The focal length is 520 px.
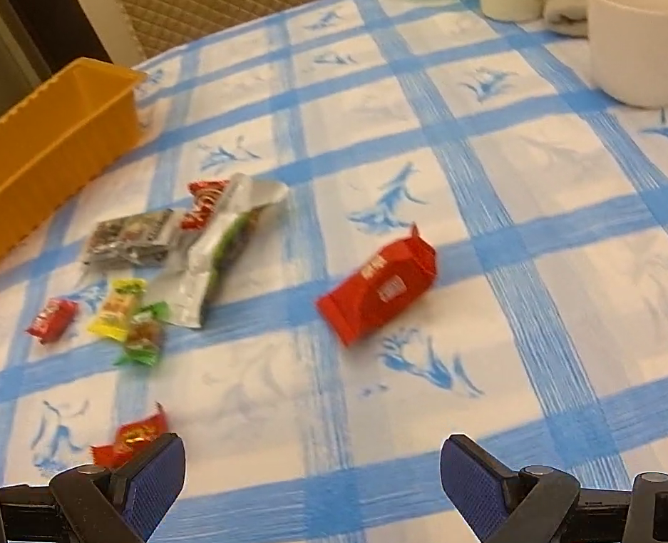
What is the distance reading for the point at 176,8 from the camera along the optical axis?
3.716 ft

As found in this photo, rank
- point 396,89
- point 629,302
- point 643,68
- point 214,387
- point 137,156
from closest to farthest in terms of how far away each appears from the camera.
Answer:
point 629,302, point 214,387, point 643,68, point 396,89, point 137,156

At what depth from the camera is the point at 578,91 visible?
1.200 feet

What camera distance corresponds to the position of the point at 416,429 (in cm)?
23.1

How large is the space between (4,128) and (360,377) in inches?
21.03

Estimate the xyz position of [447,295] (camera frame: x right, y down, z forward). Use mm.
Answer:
(59, 12, 275)

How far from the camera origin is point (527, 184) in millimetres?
314

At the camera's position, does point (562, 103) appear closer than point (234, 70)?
Yes

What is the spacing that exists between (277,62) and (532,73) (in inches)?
10.30

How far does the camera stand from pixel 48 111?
557 mm

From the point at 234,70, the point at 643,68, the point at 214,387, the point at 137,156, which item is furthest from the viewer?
the point at 234,70

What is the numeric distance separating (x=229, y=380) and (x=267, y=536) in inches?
3.53

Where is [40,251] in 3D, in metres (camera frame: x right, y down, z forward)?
(-0.259, -0.022, 0.422)

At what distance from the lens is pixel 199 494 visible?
0.23 meters

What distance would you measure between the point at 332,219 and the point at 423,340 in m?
0.11

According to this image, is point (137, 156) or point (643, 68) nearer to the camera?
point (643, 68)

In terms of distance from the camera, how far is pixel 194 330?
1.010 feet

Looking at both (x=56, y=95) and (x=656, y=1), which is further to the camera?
(x=56, y=95)

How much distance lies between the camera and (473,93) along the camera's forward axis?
396 mm

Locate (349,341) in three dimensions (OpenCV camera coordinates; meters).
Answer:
(0.008, 0.034, 0.256)

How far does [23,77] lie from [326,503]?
3428 millimetres

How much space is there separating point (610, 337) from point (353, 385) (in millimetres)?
129

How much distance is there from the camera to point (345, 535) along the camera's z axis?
0.21 m
